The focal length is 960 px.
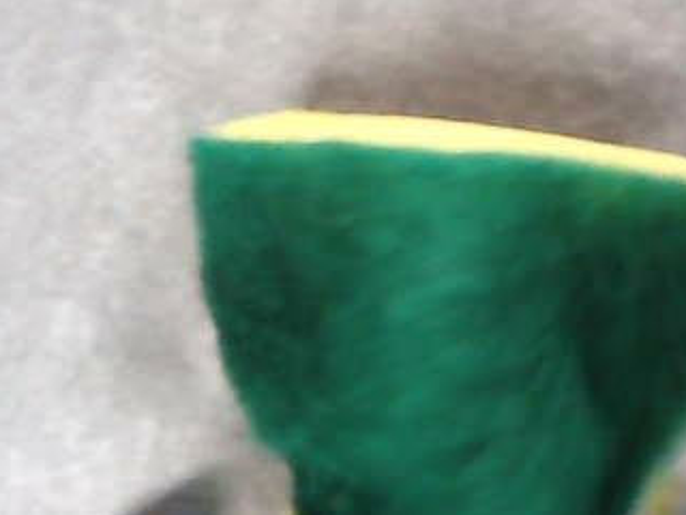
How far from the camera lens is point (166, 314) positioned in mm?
142

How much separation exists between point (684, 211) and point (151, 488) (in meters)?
0.087

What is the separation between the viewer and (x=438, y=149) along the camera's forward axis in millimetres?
103

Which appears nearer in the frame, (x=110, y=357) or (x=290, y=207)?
(x=290, y=207)

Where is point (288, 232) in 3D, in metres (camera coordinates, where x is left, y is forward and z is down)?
(0.006, 0.107, -0.003)

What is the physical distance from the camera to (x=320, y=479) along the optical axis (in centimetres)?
10.9

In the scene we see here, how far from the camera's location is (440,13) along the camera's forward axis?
13.3 cm

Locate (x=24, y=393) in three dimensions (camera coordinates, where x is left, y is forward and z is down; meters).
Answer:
(0.046, 0.145, 0.020)

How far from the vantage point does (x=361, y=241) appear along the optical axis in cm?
10.4

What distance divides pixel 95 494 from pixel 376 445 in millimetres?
59

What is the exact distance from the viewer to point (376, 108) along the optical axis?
0.443ft

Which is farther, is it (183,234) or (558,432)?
(183,234)

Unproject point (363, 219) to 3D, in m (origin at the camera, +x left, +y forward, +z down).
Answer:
(-0.002, 0.104, -0.004)

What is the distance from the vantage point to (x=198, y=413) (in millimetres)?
143

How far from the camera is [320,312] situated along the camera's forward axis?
106 millimetres

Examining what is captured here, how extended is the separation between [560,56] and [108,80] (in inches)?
2.45

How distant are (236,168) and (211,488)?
4.1 cm

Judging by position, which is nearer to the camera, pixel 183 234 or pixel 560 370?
pixel 560 370

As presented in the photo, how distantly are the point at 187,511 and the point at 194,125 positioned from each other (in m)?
0.054

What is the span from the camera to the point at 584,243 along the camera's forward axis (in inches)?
4.09
